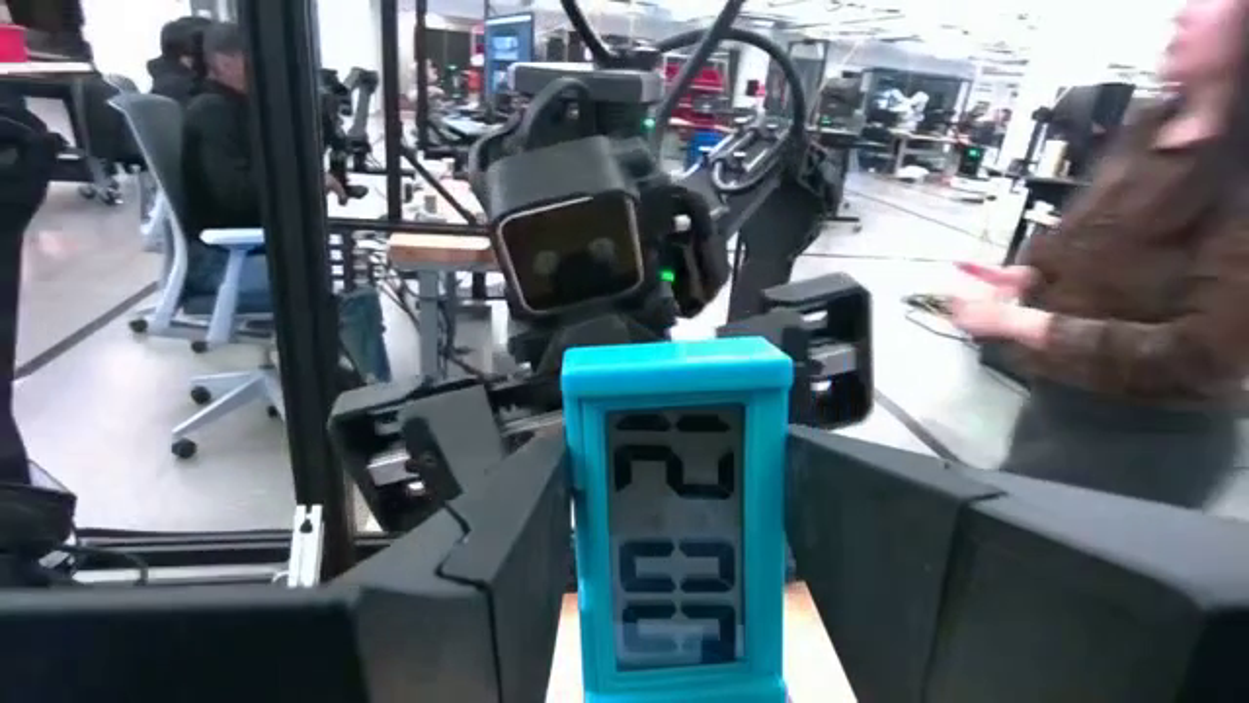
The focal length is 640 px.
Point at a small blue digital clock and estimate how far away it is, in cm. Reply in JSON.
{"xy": [674, 403], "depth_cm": 9.0}
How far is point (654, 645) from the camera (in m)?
0.096
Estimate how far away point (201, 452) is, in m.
2.040
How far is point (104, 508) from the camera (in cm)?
175.5
